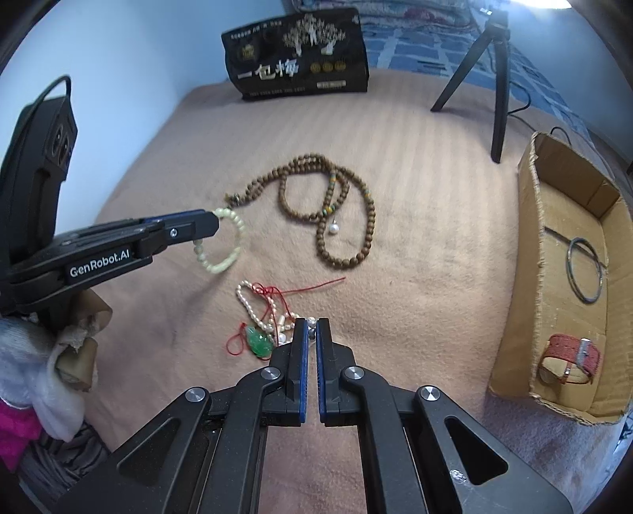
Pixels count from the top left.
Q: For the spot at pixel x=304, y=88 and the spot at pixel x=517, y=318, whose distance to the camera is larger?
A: the spot at pixel x=304, y=88
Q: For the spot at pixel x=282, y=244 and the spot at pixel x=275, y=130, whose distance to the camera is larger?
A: the spot at pixel x=275, y=130
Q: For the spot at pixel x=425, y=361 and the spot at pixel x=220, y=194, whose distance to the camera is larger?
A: the spot at pixel x=220, y=194
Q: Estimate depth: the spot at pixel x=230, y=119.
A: roughly 36.3 cm
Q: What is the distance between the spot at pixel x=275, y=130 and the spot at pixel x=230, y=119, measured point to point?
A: roughly 12.5 cm
